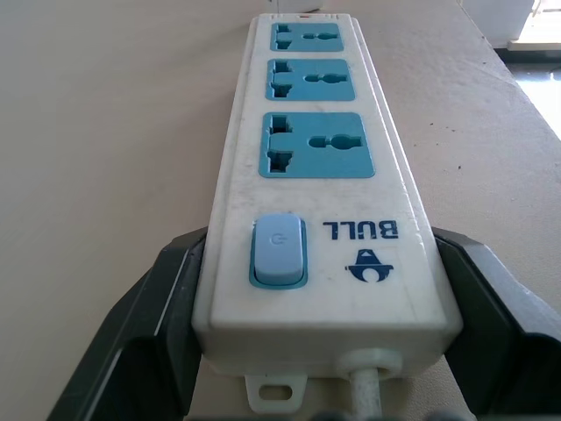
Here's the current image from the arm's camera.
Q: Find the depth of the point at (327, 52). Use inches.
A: Approximately 6.0 in.
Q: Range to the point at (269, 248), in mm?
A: It's 76 mm away.
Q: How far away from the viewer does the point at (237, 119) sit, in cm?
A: It's roughly 11.6 cm from the lens.
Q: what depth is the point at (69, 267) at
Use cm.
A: It's 11.6 cm away.
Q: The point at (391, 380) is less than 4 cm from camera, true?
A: No.
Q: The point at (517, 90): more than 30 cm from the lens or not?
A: No.
